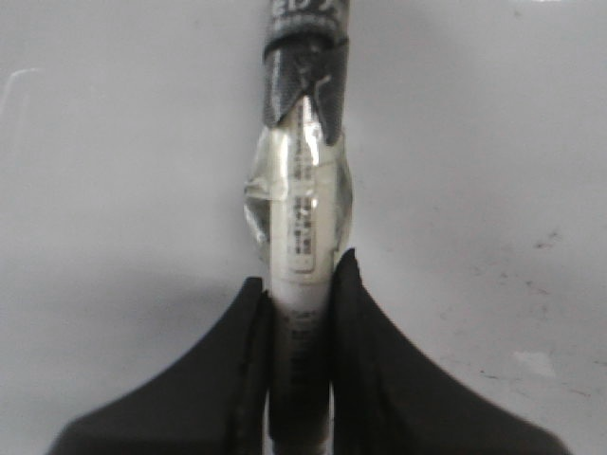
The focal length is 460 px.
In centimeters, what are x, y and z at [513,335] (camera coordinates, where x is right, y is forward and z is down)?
(6.5, 14.5, 4.0)

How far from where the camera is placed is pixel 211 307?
6.64 inches

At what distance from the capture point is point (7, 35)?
148 millimetres

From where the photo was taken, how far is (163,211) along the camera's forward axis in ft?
0.520

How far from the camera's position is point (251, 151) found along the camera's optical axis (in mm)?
142

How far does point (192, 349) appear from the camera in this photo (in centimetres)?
8.4

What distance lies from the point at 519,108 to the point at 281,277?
0.247ft

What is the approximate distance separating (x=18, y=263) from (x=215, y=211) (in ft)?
0.289

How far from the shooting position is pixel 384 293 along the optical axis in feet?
0.494

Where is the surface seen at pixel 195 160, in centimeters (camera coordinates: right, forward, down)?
(-3.5, 14.8, -1.5)

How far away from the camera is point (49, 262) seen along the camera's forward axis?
6.98 inches

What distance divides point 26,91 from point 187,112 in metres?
0.057

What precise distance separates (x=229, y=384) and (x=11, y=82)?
136 millimetres

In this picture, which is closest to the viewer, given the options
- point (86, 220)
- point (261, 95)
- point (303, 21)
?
point (303, 21)

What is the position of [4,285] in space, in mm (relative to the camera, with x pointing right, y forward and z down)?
(-120, 187, 32)

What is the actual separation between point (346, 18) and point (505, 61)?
1.74 inches

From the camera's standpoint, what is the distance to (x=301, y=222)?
10.4cm

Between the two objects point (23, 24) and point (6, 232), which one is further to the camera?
point (6, 232)

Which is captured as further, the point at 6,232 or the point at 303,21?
the point at 6,232

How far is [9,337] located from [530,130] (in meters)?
0.211

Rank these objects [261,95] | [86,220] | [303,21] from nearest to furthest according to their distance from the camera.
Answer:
1. [303,21]
2. [261,95]
3. [86,220]

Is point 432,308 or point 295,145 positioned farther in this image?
point 432,308

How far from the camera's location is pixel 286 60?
9.9cm
